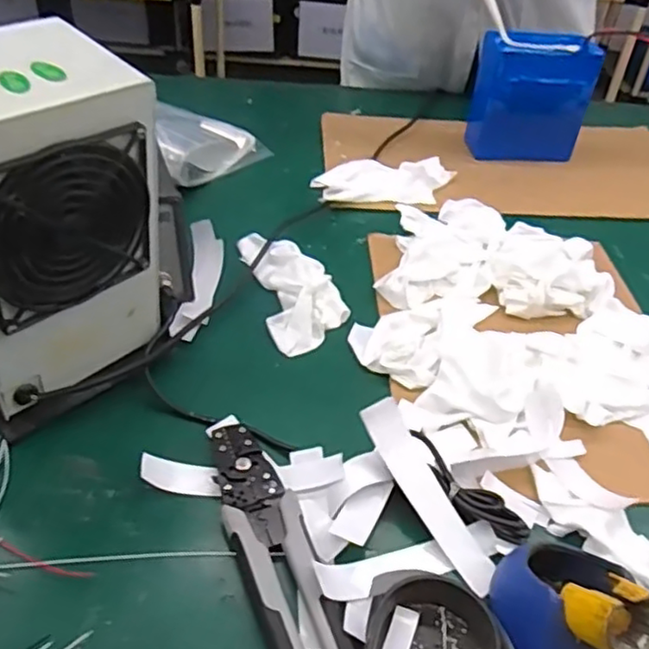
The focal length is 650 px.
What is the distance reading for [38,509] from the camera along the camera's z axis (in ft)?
1.433

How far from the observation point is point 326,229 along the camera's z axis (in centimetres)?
74.5

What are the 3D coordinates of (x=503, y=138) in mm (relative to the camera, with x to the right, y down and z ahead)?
(238, -244, 881)

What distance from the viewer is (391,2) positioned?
100.3 cm

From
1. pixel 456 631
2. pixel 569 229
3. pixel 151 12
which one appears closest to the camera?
pixel 456 631

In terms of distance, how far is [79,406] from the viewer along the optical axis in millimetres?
506

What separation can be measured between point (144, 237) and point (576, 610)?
1.200 feet

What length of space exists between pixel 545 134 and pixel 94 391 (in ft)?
2.186

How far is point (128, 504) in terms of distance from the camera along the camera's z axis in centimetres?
44.7

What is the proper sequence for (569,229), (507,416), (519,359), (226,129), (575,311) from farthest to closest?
(226,129), (569,229), (575,311), (519,359), (507,416)

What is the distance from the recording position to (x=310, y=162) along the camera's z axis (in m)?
0.877

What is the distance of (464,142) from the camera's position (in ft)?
3.042

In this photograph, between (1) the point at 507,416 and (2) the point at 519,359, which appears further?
(2) the point at 519,359

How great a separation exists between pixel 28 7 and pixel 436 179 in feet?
7.260

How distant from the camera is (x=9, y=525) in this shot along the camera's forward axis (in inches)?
16.76

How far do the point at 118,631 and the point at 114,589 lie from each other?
0.030 m

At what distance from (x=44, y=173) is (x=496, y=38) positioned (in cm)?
65.9

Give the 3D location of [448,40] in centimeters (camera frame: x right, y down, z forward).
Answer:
(18.4, -41.8, 99.8)

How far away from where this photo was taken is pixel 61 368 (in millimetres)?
485

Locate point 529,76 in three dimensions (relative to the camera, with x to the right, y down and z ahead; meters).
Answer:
(0.254, -0.305, 0.828)

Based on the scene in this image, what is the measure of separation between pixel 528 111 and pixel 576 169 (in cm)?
10.9

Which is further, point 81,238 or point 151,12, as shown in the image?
point 151,12
